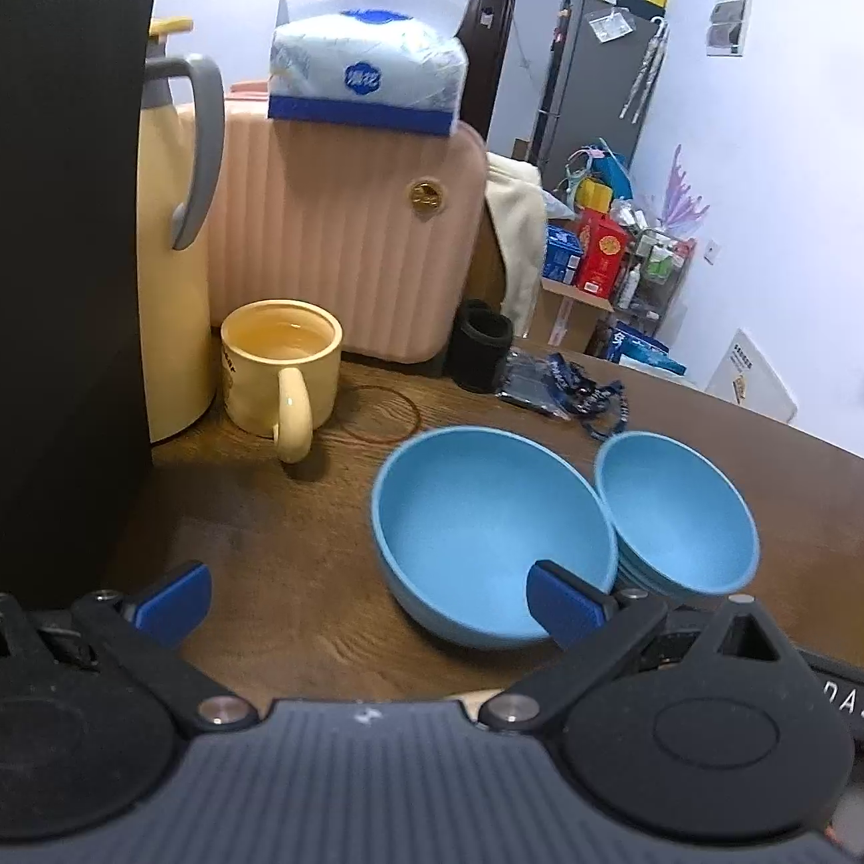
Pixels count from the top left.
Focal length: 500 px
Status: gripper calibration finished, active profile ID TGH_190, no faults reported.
Let me know the depth of the tissue pack at (x=367, y=74).
283 millimetres

Tell me which of the yellow thermos jug at (x=174, y=266) and the pink suitcase at (x=347, y=233) sits nearer to the lens.
the yellow thermos jug

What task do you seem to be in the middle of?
I seem to be handling or stacking bowls on a table with my gripper.

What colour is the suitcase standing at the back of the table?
Pale pink

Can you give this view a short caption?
Gripper over a cluttered wooden table

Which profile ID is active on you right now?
My active profile ID is TGH_190.

